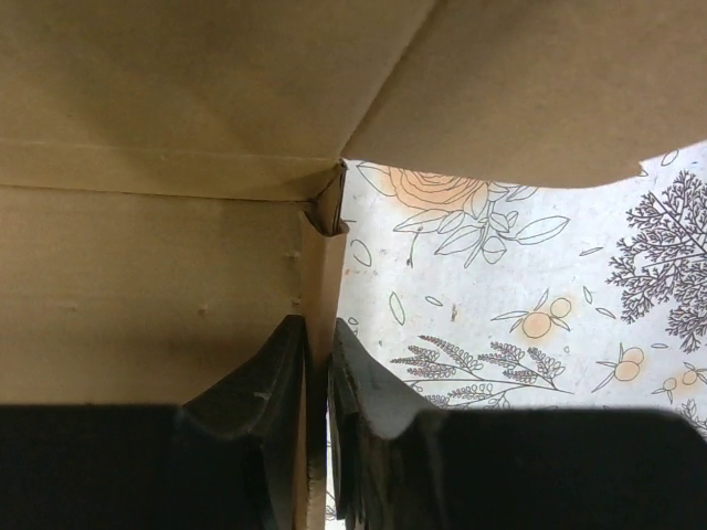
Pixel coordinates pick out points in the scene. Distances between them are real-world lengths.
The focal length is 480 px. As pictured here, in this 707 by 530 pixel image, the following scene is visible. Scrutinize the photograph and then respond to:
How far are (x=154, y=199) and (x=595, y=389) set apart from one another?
7.23 inches

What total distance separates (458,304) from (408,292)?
0.020 metres

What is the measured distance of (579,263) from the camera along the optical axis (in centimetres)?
18.2

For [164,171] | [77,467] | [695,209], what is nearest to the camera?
[77,467]

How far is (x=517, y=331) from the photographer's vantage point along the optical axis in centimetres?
18.5

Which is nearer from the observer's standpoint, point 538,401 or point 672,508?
point 672,508

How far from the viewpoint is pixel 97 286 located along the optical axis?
151mm

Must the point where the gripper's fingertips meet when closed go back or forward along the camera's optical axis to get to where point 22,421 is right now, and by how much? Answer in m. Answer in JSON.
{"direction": "back", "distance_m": 0.117}

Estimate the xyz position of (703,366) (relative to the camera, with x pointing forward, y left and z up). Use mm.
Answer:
(207, -144, -42)

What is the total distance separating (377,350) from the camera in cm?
17.5

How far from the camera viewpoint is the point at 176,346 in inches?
6.27

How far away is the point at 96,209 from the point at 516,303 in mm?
149

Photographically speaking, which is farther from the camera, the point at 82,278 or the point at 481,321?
the point at 481,321

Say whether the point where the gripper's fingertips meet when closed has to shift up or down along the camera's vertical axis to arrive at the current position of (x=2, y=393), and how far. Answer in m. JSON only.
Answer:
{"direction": "down", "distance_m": 0.024}

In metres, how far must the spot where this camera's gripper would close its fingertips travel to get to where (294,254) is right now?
0.026

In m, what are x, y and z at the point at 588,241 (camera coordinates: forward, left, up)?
(0.181, -0.085, 0.009)

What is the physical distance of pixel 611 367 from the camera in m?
0.198

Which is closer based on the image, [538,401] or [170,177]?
[170,177]

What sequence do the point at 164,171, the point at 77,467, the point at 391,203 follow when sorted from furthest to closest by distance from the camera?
the point at 391,203
the point at 164,171
the point at 77,467

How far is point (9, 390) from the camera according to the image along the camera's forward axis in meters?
0.155

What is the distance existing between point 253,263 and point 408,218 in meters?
0.054

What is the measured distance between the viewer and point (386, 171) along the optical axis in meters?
0.158

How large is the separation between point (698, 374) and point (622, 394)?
0.113ft

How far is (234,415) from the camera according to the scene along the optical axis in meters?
0.073

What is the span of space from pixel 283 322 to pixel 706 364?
18.2cm

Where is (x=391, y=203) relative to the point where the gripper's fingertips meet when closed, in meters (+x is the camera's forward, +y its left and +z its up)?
(0.013, -0.025, 0.040)

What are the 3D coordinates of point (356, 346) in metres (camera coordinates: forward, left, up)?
(0.117, 0.000, -0.020)
